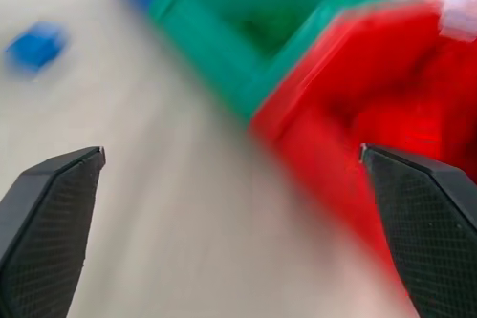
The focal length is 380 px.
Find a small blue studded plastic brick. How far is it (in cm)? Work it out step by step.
Position in the image: (40, 46)
Edge pixels: (27, 31), (51, 60)
Apparent size = √((51 - 27)² + (60 - 31)²) = 38 px
Physical size ≈ 2.6 cm
Distance = focal length · physical size / apparent size = 380 · 2.6 / 38 = 26.0 cm
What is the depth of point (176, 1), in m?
0.245
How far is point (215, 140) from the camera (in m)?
0.213
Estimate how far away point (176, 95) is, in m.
0.240
